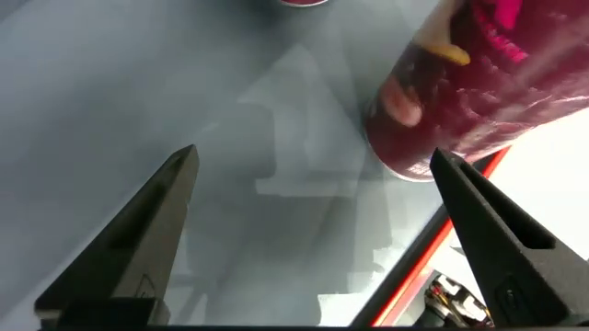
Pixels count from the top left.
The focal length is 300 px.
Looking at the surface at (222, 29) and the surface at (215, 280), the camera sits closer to the surface at (215, 280).
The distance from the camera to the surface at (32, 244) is 6.4 inches.
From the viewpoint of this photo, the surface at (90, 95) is 7.2 inches away.
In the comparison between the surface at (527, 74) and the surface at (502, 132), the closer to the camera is the surface at (527, 74).
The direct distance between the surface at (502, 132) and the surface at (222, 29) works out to 6.7 inches.
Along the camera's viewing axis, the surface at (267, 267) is 6.3 inches out.
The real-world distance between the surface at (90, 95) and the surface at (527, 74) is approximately 8.5 inches.
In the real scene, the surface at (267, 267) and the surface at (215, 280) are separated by 1.1 inches, point to point.
